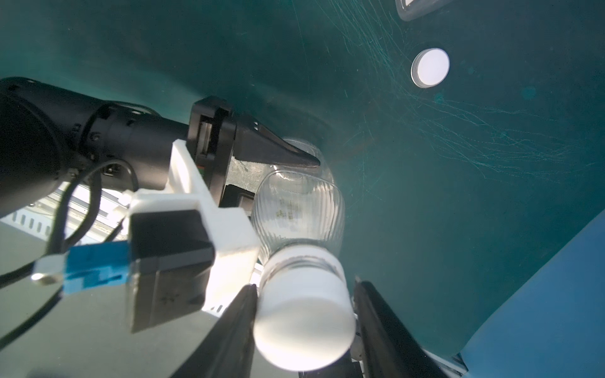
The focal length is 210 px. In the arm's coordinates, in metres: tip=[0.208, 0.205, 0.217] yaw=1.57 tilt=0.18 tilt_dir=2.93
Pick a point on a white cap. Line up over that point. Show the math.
White cap: at (304, 314)
Going straight down, the gripper lands at: (302, 169)
Gap right in the picture: about -0.006 m
Gap up in the picture: about 0.008 m (as if seen from straight overhead; perspective puts the point's pixel below the landing spot)
Picture right, in the arm's axes = (cos(yaw), sin(yaw)) = (cos(1.57), sin(1.57)) = (0.001, 1.000)
Picture up, in the arm's axes = (-sin(yaw), cos(yaw)) = (-1.000, 0.001)
Move = gap right * picture right + gap up * picture up = -0.006 * (0.001, 1.000) + 0.008 * (-1.000, 0.001) = (-0.008, -0.006) m
Target = tip + move = (0.208, 0.205) + (-0.008, -0.006) = (0.200, 0.199) m
Distance to move = sqrt((-0.008)^2 + (-0.006)^2) = 0.010 m
Already lined up (within 0.02 m)? 0.010 < 0.02, so yes
